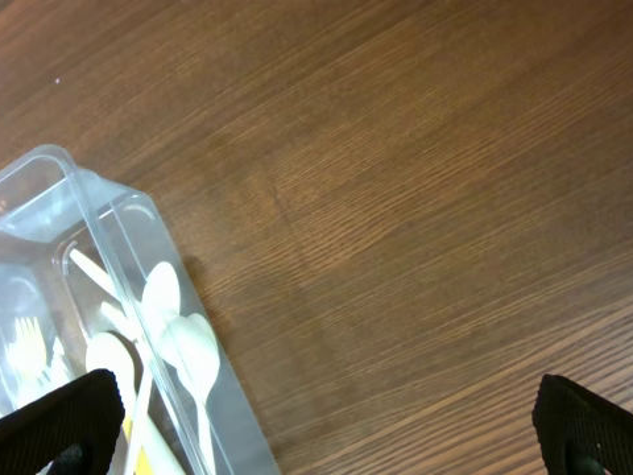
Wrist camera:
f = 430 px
<question>How far are the pincers' tips from the white utensil near (107, 355)?
(A) 156 mm (B) 318 mm (C) 38 mm (D) 77 mm</question>
<answer>(B) 318 mm</answer>
